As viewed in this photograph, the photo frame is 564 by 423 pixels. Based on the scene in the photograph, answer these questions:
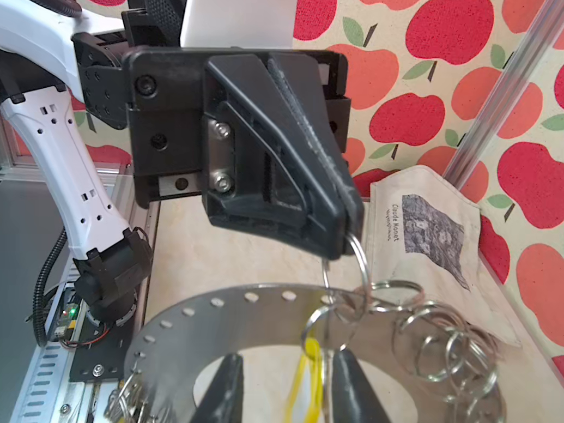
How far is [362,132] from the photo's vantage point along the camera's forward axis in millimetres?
826

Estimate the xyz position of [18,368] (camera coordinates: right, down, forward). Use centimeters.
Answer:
(-34.2, 18.7, 51.0)

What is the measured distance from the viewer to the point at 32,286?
58.2 cm

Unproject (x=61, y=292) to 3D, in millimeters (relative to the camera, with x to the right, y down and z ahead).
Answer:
(-335, 110, 581)

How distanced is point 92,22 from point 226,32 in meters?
0.207

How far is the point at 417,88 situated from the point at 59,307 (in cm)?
75.7

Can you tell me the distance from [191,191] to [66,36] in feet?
0.650

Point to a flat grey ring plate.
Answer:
[205, 331]

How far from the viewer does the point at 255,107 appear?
4.54 inches

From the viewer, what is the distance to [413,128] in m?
0.843

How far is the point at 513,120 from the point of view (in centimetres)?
79.5

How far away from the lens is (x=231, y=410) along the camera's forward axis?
8.1 centimetres

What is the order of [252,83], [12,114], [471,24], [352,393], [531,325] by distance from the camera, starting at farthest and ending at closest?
[531,325] → [471,24] → [12,114] → [252,83] → [352,393]

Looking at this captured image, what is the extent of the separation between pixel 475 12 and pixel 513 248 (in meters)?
0.470

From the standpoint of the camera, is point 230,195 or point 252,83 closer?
point 252,83

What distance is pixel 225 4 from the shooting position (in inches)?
5.59

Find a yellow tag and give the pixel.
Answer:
(304, 405)

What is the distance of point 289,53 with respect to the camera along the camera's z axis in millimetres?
145

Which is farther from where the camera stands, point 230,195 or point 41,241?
point 41,241
